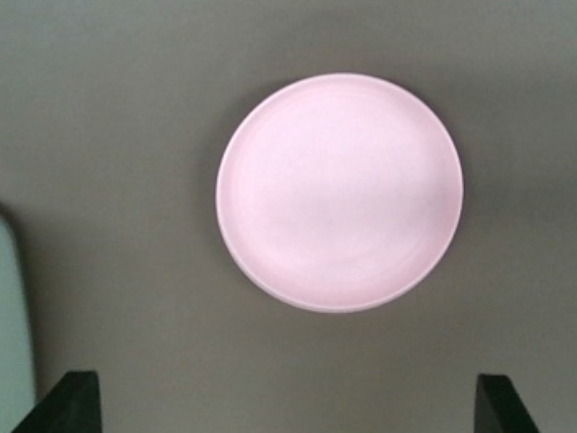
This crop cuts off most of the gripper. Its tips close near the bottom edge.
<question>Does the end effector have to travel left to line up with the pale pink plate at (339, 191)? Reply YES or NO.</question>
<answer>NO.</answer>
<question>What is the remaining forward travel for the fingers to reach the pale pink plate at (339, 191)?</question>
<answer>0.370 m.</answer>
